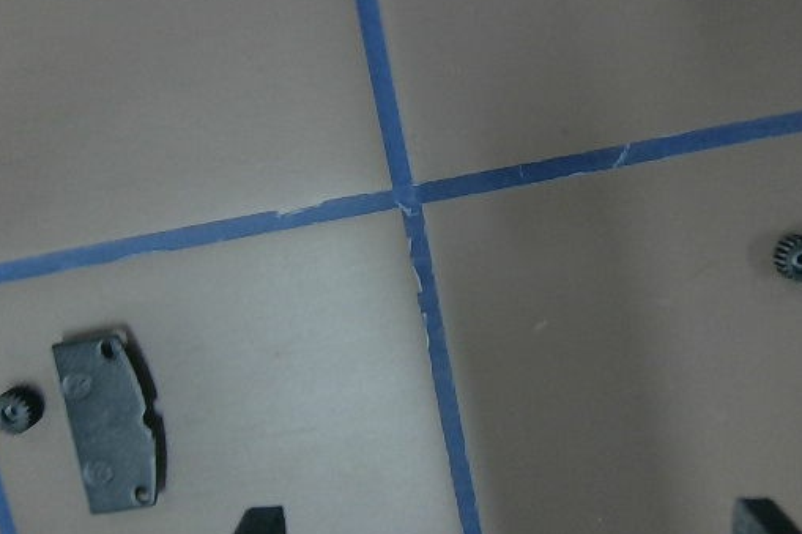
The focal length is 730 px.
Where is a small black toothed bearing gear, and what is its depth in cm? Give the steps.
Location: (798, 257)
Opposite edges: (800, 233), (800, 281)
Apparent span = 281 - 233 = 48 px
True span ~ 2.2 cm
Depth = focal length * true span / apparent span = 730 * 2.2 / 48 = 33.5 cm
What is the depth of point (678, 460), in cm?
36.8
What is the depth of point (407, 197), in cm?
35.1
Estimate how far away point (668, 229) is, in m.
0.350
